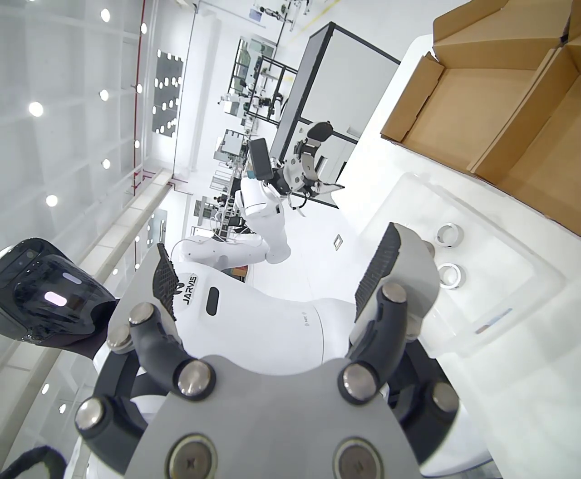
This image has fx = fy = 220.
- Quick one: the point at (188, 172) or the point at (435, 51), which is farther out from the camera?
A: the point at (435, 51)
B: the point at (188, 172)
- B: the point at (188, 172)
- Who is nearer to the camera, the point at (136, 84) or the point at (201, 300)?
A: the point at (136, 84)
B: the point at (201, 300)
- B: the point at (201, 300)
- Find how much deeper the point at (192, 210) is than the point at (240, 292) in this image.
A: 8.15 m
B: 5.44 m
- B: 5.44 m
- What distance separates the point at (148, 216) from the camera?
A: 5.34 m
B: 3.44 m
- A: 5.34 m
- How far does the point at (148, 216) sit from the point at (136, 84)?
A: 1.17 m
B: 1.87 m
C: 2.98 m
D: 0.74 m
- C: 2.98 m
